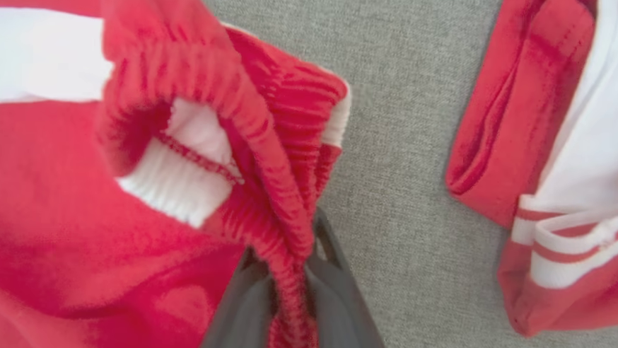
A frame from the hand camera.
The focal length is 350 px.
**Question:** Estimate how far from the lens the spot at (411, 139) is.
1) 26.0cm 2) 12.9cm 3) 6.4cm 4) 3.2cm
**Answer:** 2)

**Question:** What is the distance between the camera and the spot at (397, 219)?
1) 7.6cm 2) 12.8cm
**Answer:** 2)

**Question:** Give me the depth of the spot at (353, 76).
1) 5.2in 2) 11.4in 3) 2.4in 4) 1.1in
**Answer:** 1)

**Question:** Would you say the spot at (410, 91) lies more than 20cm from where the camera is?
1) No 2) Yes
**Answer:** 1)

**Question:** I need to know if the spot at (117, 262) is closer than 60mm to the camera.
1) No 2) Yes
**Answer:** 1)

